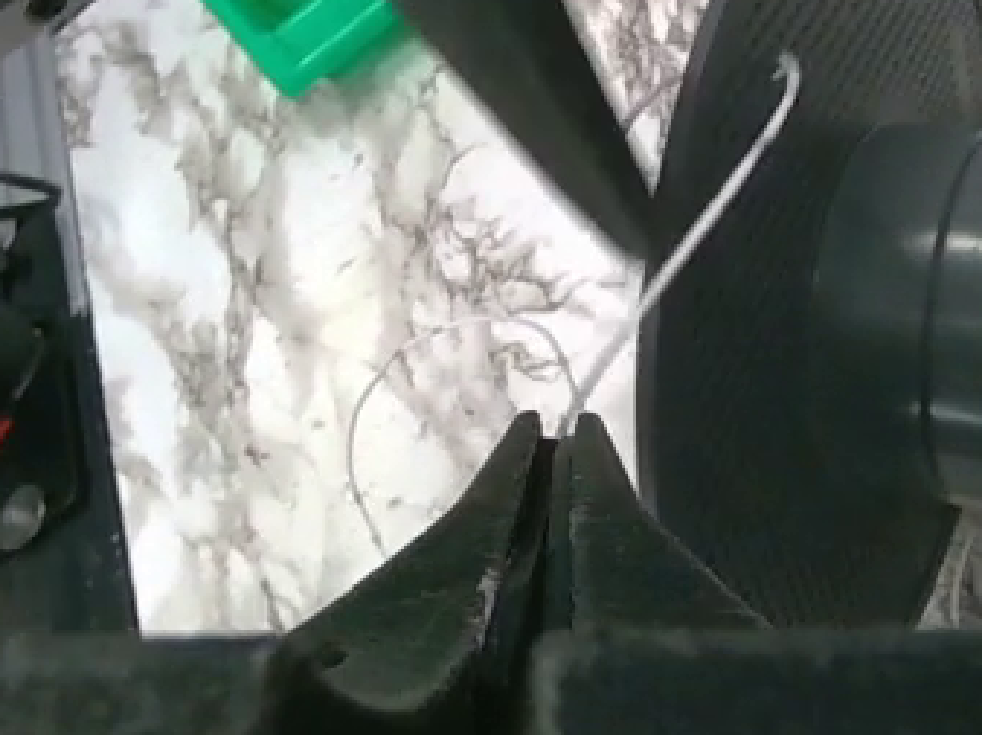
> Say the depth of the spool near (954, 309).
(a) 8.0 inches
(b) 1.7 inches
(c) 17.6 inches
(d) 3.7 inches
a
> Estimate the left/right move needed to align the gripper with the spool near (954, 309).
(a) left: 2.7 inches
(b) right: 2.7 inches
b
